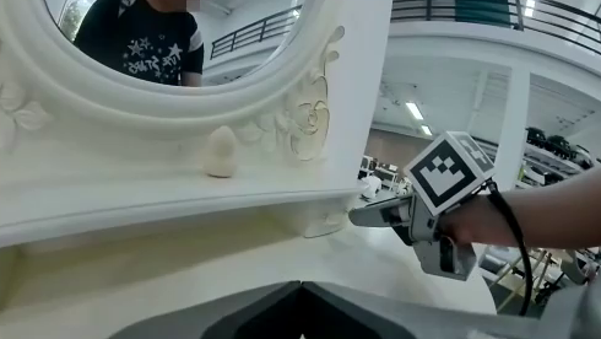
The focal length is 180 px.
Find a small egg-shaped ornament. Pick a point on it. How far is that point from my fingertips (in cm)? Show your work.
Where the fingertips would meet: at (309, 274), depth ≈ 11.0 cm
Small egg-shaped ornament: at (222, 152), depth ≈ 19.7 cm
Ahead = object depth - fingertip depth = 19.7 - 11.0 = 8.7 cm
Right of the fingertips ≈ -9.1 cm
Down from the fingertips ≈ -9.4 cm
Total distance = √(ahead² + right² + down²) = √(8.7² + (-9.1)² + (-9.4)²) = 15.7 cm
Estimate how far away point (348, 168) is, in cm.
60.3
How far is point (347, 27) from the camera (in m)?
0.36
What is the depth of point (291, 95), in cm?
29.7
